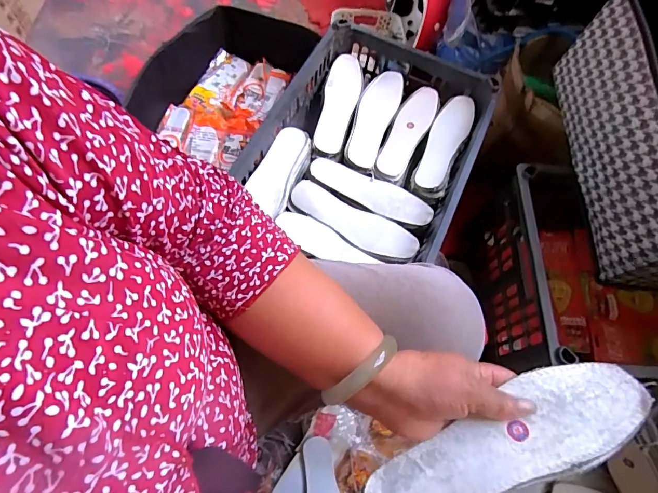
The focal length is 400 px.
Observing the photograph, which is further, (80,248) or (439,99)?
(439,99)

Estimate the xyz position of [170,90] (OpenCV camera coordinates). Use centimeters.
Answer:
(-40.0, -39.1, 99.2)

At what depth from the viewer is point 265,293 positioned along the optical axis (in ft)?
1.02

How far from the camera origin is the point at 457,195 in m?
0.68

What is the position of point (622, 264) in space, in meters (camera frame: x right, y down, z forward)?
(0.413, 0.025, 0.596)

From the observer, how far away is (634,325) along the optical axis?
828mm

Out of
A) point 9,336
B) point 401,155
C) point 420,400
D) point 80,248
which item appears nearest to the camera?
point 9,336

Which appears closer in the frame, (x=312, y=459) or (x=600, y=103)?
(x=600, y=103)

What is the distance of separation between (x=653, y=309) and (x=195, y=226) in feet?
3.02

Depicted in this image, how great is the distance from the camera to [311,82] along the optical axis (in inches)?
30.58

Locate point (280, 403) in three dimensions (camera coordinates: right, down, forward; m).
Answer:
(-0.049, 0.157, 0.402)

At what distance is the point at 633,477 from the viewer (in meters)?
0.66

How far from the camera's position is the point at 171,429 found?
8.21 inches

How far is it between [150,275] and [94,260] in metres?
0.04

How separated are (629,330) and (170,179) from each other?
0.92 m

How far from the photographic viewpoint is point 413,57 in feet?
2.64

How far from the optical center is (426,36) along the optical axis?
101.2cm

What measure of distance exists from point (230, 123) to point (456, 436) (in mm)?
836

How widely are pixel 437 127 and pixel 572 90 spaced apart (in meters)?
0.22

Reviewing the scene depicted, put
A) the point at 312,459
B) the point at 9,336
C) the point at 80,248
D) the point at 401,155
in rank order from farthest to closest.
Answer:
the point at 401,155 → the point at 312,459 → the point at 80,248 → the point at 9,336

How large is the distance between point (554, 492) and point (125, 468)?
2.571ft

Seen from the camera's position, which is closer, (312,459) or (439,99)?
(312,459)

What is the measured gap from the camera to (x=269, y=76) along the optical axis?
1.01 meters
